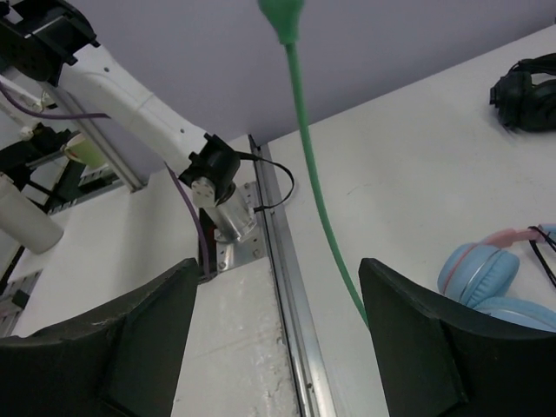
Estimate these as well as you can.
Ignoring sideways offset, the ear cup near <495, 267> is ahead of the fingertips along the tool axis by 9.5cm.
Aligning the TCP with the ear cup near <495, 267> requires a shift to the right.
